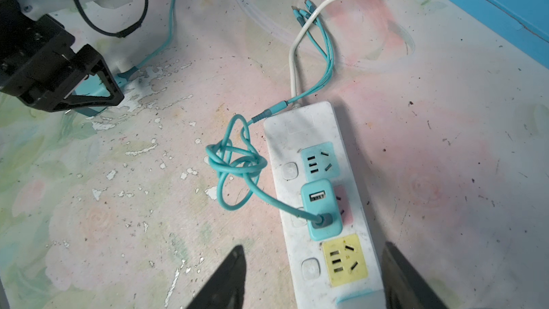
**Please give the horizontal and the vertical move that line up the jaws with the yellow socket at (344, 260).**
31 mm to the right, 108 mm down.

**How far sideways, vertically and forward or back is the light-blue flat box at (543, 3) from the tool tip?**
273 mm to the right, 85 mm up, 238 mm forward.

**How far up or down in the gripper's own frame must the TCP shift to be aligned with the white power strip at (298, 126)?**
26 mm down.

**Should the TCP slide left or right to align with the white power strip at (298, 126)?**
Left.

